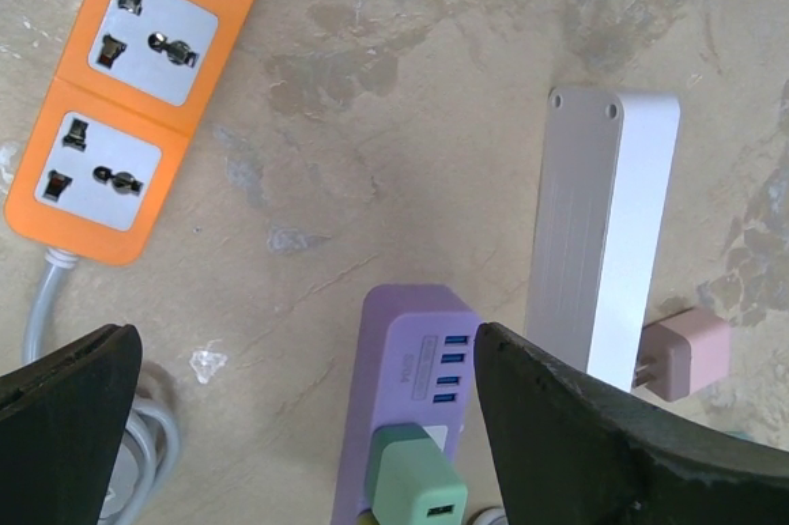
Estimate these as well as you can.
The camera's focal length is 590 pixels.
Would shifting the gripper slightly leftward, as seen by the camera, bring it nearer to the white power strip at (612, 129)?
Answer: no
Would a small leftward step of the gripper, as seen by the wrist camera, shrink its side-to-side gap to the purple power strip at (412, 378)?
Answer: no
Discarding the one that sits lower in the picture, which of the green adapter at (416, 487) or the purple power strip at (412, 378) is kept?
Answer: the purple power strip
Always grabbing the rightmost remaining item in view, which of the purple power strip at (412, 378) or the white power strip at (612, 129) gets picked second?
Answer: the purple power strip
